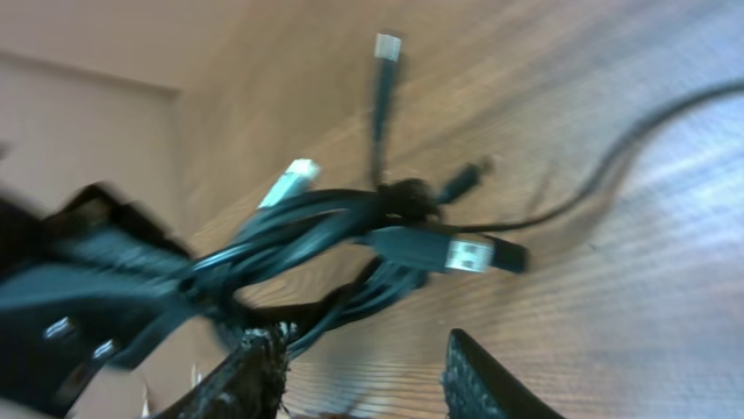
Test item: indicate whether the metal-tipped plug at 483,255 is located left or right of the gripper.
right
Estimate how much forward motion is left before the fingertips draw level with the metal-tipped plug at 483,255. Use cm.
4.0
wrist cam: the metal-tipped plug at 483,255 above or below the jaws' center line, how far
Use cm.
up 0.2
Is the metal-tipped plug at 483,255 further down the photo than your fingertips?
no
